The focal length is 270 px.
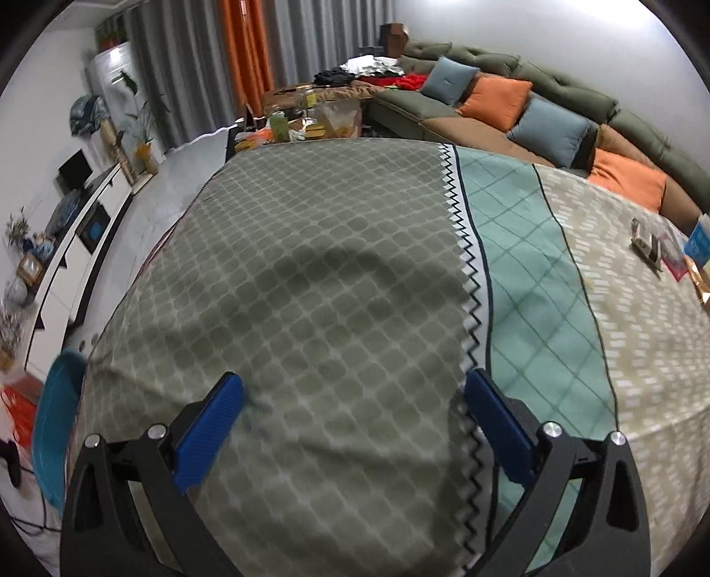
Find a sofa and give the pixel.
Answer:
[555, 98]

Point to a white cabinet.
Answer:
(79, 231)

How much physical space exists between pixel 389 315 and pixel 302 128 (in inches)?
38.12

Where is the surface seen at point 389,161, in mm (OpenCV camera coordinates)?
(28, -113, 207)

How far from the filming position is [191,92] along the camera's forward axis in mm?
2055

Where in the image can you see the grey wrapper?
[647,243]

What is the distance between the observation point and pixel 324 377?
11.1 cm

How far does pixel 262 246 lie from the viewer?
15.4 cm

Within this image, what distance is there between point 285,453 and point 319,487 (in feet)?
0.061

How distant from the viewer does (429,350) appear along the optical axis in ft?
0.387

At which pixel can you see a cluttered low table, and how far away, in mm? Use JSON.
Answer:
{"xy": [305, 120], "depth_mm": 923}

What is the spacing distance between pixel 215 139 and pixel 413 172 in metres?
3.195

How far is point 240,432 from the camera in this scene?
0.094 metres

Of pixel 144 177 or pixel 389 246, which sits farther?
pixel 144 177

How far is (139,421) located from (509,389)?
17.5 centimetres

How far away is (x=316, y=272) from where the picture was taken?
0.143m

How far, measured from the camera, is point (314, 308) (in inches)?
5.19

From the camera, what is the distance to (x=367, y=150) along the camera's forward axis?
219 mm

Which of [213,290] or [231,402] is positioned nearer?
[231,402]

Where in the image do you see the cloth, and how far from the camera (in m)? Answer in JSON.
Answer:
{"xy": [311, 288], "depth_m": 0.138}

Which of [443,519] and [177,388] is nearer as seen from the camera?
[443,519]

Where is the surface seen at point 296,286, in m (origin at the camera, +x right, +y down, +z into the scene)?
(-0.031, -0.005, 0.138)
